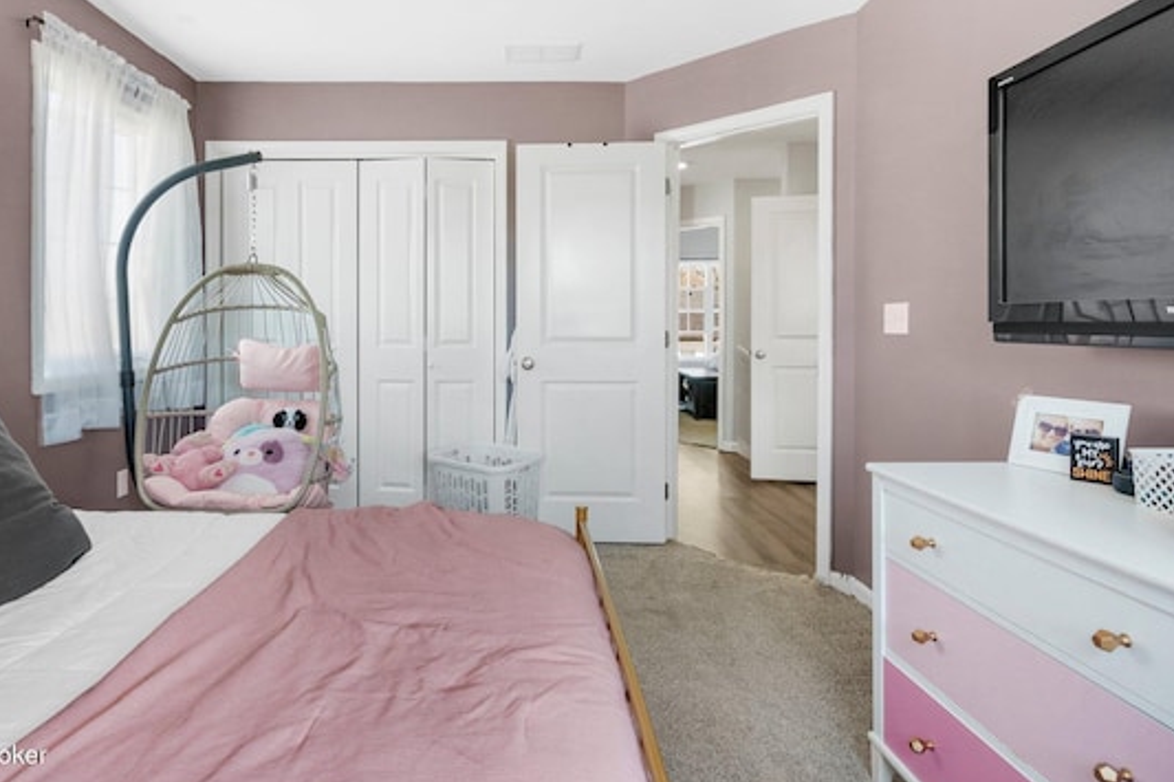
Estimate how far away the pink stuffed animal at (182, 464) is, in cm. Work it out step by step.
Opposite edges: (143, 464), (231, 465)
True span ~ 34.8 cm
Span in the image = sqrt((231 - 143)**2 + (465 - 464)**2) = 88 px
Focal length ~ 610 px
Distance = focal length * true span / span in the image = 610 * 34.8 / 88 = 241.2 cm
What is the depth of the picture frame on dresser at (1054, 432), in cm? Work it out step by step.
Opposite edges: (1011, 429), (1126, 441)
True span ~ 27.7 cm
Span in the image = sqrt((1126 - 1011)**2 + (441 - 429)**2) = 116 px
Distance = focal length * true span / span in the image = 610 * 27.7 / 116 = 145.7 cm
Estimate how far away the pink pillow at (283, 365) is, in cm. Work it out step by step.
Opposite edges: (237, 365), (321, 367)
True span ~ 37.3 cm
Span in the image = sqrt((321 - 237)**2 + (367 - 365)**2) = 84 px
Distance = focal length * true span / span in the image = 610 * 37.3 / 84 = 270.9 cm
